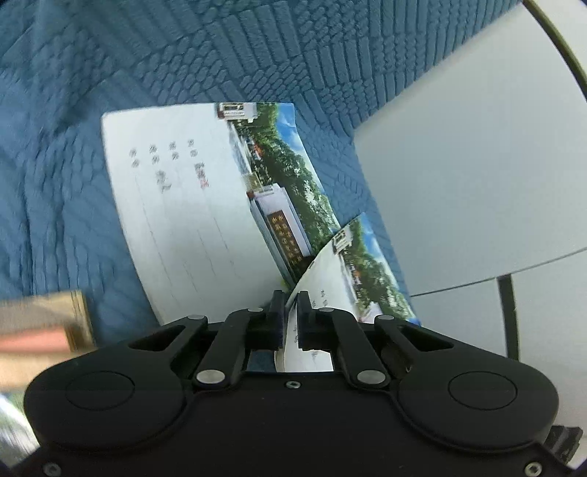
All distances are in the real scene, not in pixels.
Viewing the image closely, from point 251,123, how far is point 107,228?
0.164 metres

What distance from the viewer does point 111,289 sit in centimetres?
14.1

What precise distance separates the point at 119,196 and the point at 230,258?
94 millimetres

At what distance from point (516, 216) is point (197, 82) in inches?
16.14

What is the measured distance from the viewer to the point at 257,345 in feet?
0.318

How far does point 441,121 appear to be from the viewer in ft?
1.040

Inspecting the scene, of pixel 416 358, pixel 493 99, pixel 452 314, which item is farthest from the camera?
pixel 452 314

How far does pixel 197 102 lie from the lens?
21.2 centimetres

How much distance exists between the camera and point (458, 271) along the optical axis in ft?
1.180

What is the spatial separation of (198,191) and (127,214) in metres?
0.057

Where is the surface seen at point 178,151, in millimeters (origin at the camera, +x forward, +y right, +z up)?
(194, -88, 64)

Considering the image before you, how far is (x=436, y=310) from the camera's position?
39.9 cm

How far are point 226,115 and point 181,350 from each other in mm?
217

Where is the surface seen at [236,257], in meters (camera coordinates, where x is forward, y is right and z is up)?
(0.199, -0.040, -0.019)

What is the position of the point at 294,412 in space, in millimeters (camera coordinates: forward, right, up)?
(48, 1, -38)

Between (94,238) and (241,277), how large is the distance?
0.364ft

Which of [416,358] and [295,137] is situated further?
[295,137]

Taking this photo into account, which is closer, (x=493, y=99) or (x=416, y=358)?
(x=416, y=358)

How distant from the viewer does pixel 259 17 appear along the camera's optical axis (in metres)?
0.154

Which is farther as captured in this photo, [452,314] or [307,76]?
[452,314]

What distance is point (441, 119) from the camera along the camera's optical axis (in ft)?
1.035

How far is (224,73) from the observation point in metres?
0.198

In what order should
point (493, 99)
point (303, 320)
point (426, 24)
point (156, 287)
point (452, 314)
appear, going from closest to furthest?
point (303, 320) < point (156, 287) < point (426, 24) < point (493, 99) < point (452, 314)
